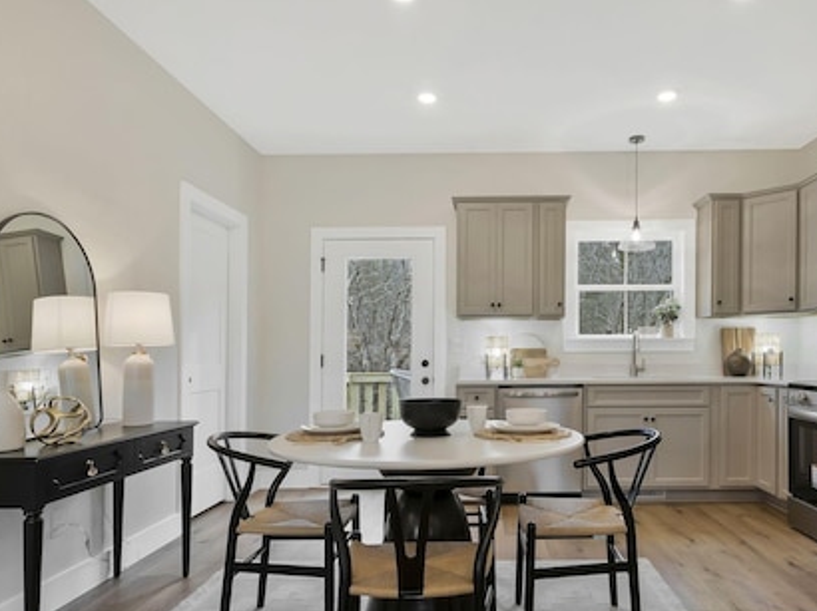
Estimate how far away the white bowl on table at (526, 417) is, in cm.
249.2
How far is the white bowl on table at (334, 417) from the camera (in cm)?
244.9
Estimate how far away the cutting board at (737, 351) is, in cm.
516.4
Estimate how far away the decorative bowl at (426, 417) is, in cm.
241.0
